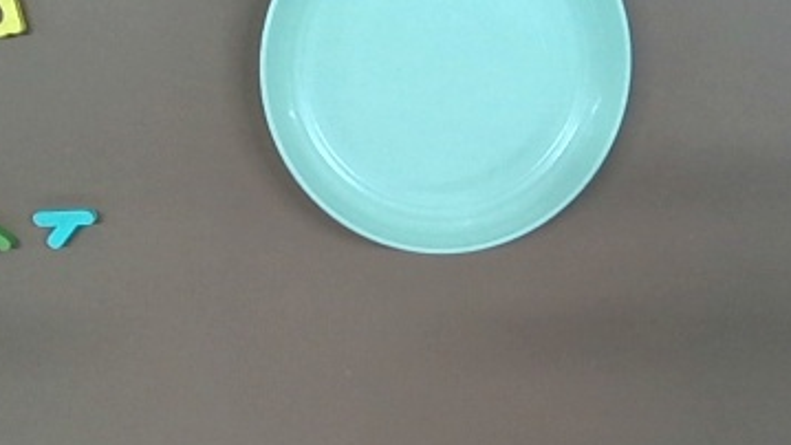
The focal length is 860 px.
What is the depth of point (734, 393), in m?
0.55
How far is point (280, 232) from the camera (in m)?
0.51
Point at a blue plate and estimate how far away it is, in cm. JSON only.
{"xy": [446, 31], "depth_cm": 46.8}
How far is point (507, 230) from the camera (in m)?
0.49
